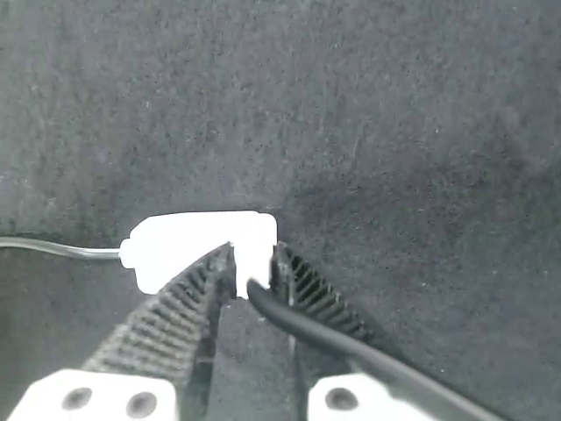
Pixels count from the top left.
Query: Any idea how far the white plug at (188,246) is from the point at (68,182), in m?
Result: 0.067 m
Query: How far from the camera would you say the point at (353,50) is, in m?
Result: 0.142 m
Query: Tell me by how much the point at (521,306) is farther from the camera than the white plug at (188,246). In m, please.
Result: 0.026 m
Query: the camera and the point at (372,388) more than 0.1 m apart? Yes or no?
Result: no
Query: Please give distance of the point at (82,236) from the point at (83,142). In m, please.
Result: 0.040 m
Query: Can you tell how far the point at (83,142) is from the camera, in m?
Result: 0.159 m
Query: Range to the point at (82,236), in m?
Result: 0.170 m
